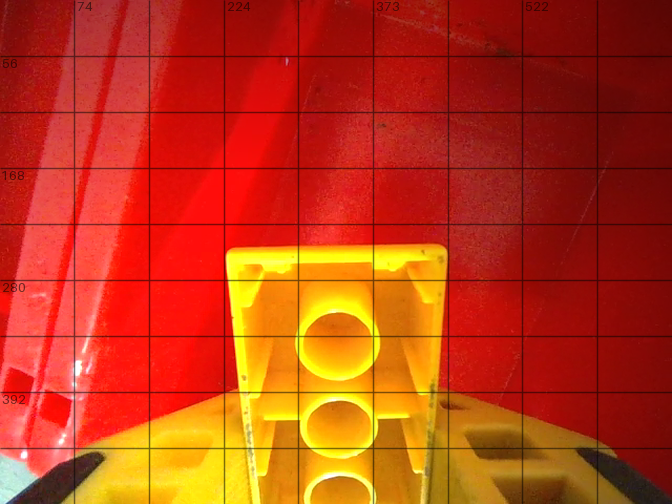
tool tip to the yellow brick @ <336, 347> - 2.6 cm.
